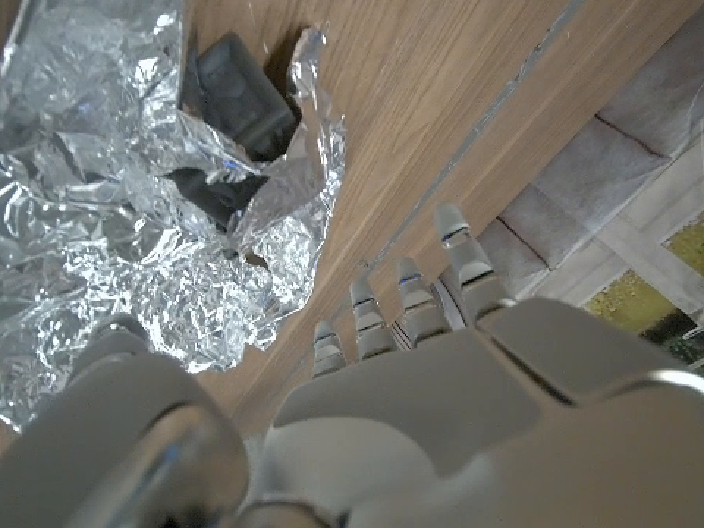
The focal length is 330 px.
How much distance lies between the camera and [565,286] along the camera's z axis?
532 mm

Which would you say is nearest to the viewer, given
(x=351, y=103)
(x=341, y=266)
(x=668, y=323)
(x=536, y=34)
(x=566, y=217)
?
(x=351, y=103)

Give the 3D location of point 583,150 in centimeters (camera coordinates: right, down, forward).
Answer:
(34.1, -15.5, 50.7)

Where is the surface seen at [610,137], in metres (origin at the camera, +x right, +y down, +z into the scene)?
(0.362, -0.163, 0.482)

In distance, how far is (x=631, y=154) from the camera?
466 millimetres

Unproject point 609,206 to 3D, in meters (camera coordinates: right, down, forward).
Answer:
(0.366, -0.075, 0.487)

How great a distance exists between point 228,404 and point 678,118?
0.735m

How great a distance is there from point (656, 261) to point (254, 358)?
559 mm

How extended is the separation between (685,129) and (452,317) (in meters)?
0.409

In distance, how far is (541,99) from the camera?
37.0 centimetres

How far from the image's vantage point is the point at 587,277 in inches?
20.12

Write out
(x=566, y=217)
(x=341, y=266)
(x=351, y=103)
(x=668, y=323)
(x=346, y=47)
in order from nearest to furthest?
(x=346, y=47)
(x=351, y=103)
(x=341, y=266)
(x=668, y=323)
(x=566, y=217)

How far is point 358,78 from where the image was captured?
213mm

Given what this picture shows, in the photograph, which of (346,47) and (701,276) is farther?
(701,276)

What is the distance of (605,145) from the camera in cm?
48.7

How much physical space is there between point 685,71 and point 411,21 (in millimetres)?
445

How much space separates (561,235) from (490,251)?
0.366 feet

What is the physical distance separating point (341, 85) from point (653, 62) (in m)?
0.489

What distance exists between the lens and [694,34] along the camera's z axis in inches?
16.86

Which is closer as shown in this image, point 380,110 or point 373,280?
point 380,110

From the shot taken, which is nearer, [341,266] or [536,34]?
[536,34]

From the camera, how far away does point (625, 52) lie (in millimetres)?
400

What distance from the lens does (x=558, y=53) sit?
32.2 cm
